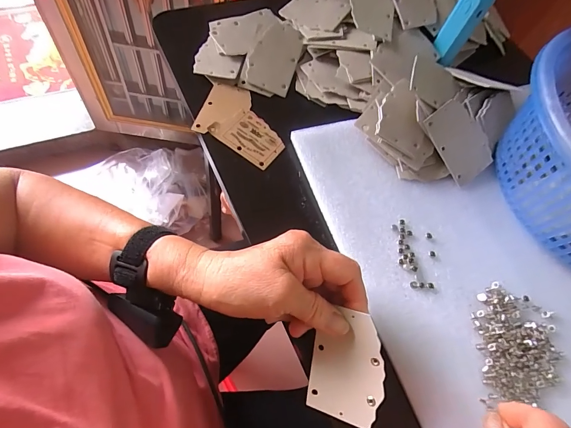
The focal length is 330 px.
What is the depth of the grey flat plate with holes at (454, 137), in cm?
35.0
